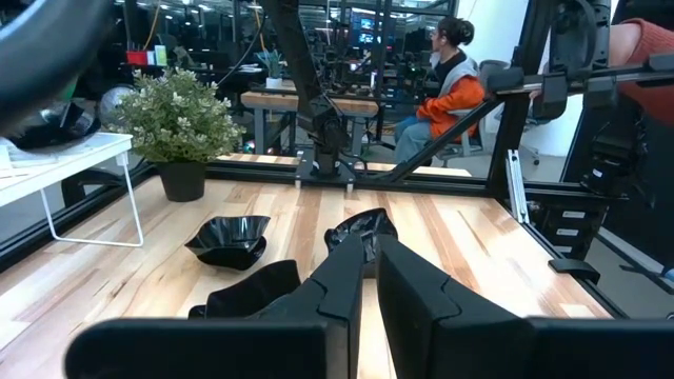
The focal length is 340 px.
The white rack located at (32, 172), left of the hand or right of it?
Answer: left
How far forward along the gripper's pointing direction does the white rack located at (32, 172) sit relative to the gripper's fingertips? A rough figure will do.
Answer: 0.19 m
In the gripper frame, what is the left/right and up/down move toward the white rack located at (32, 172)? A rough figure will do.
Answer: left by 0.28 m; down by 0.03 m
